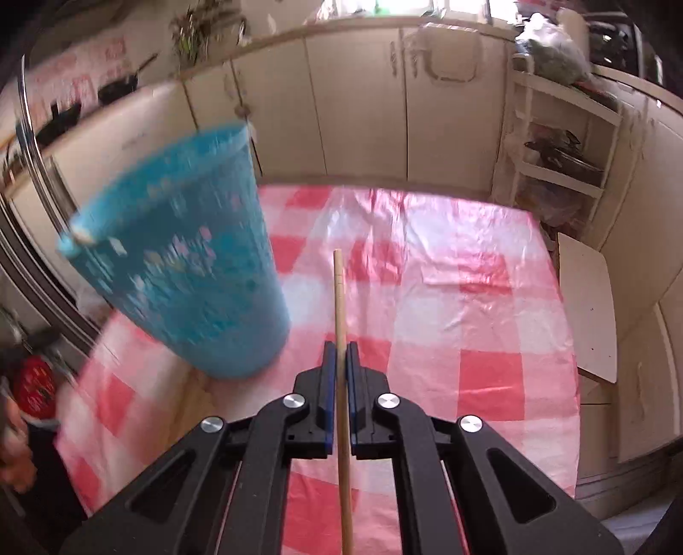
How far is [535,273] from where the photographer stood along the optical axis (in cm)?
21.7

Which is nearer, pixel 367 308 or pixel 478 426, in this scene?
pixel 478 426

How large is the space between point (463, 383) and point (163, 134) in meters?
1.442

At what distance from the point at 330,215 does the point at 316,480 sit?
10.97 inches

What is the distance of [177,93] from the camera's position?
0.858 m

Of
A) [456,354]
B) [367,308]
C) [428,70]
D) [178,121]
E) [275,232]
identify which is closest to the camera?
[456,354]

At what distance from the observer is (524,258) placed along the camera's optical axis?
0.233 m

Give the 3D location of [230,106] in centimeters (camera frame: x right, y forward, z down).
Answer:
(-53.1, 95.9, -86.0)

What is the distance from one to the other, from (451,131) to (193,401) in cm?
106.6

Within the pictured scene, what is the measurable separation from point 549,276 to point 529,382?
126 mm

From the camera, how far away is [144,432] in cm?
15.6

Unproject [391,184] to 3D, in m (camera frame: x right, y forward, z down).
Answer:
(0.221, 1.091, -0.452)

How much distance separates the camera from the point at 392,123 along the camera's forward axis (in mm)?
865

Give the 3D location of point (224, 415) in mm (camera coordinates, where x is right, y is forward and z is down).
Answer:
(-90, 171, 100)

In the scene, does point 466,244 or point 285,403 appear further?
point 466,244

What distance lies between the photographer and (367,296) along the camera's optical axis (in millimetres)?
231

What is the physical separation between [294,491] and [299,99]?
119.2 centimetres

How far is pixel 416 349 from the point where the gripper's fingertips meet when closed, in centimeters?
8.5

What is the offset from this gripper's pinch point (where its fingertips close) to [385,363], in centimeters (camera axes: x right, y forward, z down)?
(3.2, 5.9, 2.1)

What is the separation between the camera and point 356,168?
1.088 meters

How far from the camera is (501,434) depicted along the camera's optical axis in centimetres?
13.5

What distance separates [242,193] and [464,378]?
188 millimetres

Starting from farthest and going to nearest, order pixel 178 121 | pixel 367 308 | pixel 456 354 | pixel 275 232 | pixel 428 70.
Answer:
pixel 178 121 > pixel 428 70 > pixel 275 232 > pixel 367 308 > pixel 456 354

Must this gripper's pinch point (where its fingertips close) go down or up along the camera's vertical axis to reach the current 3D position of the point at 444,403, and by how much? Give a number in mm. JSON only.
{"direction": "down", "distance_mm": 45}

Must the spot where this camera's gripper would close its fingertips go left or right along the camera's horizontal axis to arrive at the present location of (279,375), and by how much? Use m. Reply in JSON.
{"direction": "left", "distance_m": 0.049}

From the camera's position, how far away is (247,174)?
0.396 feet

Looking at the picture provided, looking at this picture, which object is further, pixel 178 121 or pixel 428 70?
pixel 178 121
